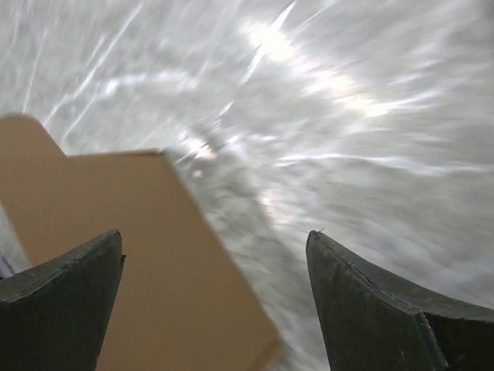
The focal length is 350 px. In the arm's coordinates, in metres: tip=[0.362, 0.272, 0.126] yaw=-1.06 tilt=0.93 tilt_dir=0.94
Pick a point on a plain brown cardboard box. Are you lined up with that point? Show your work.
Plain brown cardboard box: at (192, 336)
Spot straight below the gripper: (297, 213)
Error right in the image ~ -0.039 m
Error up in the image ~ -0.068 m
Image right, in the arm's axes = (cos(yaw), sin(yaw)) = (cos(-1.06), sin(-1.06)) = (0.489, -0.872)
Image up, in the arm's axes = (-sin(yaw), cos(yaw)) = (0.872, 0.489)
Move = error right * image right + error up * image up = -0.039 * (0.489, -0.872) + (-0.068) * (0.872, 0.489) = (-0.078, 0.001) m
New position = tip + move = (0.362, 0.272) + (-0.078, 0.001) = (0.284, 0.273) m
Length of the move = sqrt((-0.078)**2 + 0.001**2) = 0.078 m
Lined up (within 0.02 m)? 0.078 >= 0.02, so no
